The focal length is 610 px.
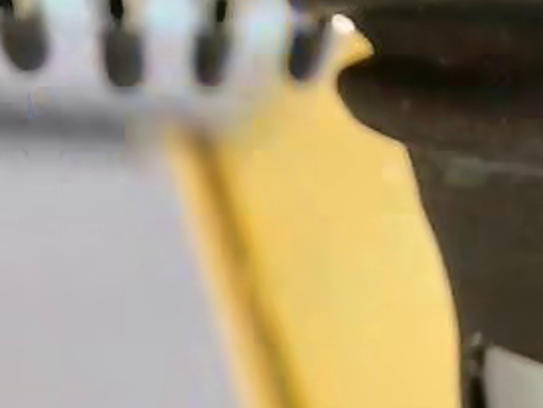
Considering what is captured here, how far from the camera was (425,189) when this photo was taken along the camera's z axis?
0.138m

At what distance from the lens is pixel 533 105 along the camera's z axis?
0.077 m

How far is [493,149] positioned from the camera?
0.263 feet

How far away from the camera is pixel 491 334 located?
139mm

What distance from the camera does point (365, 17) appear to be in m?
0.089

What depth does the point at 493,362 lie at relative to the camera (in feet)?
0.434

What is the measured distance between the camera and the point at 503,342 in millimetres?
137

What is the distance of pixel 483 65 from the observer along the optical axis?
0.264 feet

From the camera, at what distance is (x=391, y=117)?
89mm
